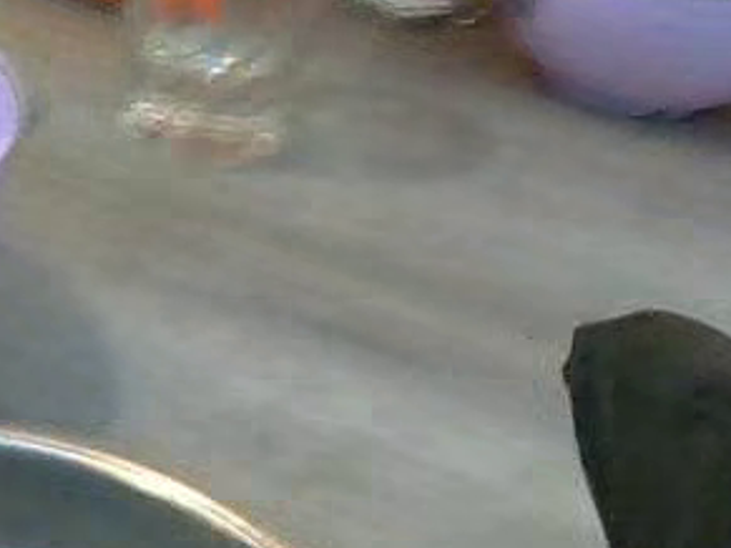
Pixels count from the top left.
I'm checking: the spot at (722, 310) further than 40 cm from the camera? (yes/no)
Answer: No
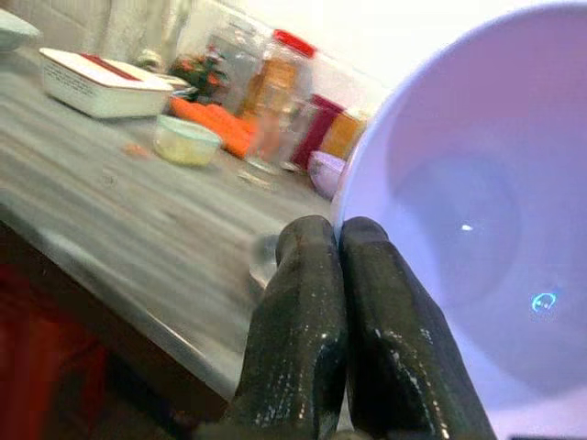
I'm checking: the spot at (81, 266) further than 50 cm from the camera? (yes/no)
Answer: No
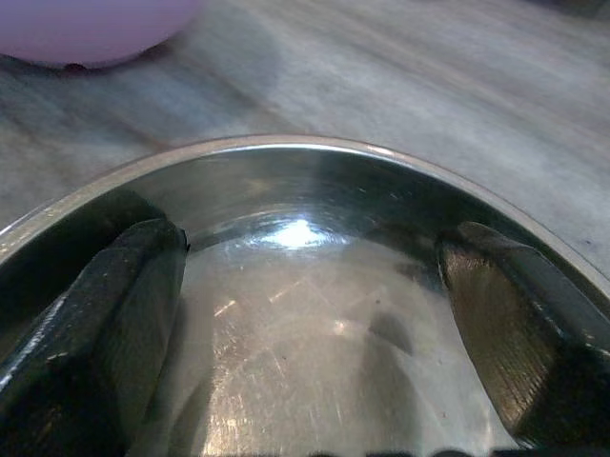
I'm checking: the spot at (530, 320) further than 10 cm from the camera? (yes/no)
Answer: No
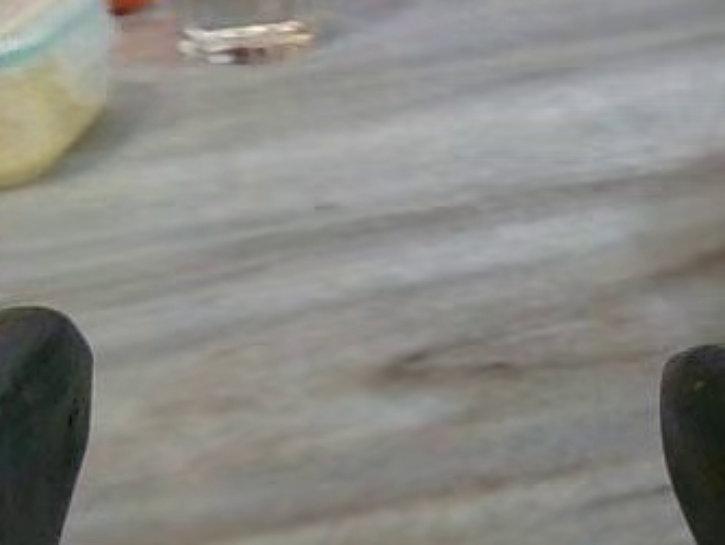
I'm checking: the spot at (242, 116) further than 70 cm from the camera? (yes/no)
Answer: No
